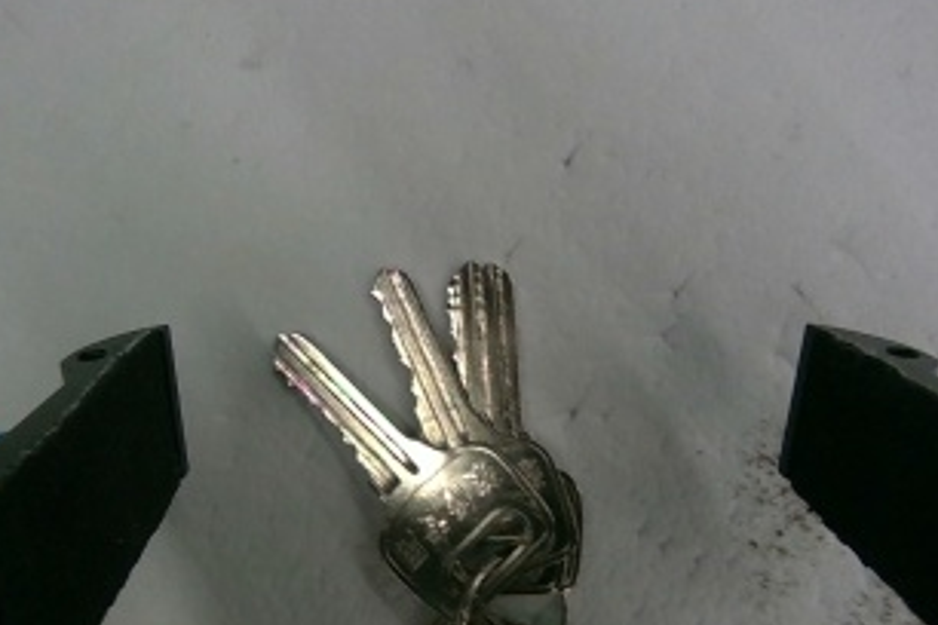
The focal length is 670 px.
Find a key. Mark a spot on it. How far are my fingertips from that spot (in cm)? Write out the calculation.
Where the fingertips would meet: at (462, 366), depth ~ 11.2 cm
Key: at (470, 519), depth ~ 10.4 cm
Ahead = object depth - fingertip depth = 10.4 - 11.2 = -0.8 cm
Right of the fingertips ~ 0.1 cm
Down from the fingertips ~ 2.3 cm
Straight-line distance = sqrt(ahead**2 + right**2 + down**2) = sqrt((-0.8)**2 + 0.1**2 + 2.3**2) = 2.4 cm
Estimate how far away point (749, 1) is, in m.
0.116
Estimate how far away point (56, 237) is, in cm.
11.2
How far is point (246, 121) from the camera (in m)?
0.114
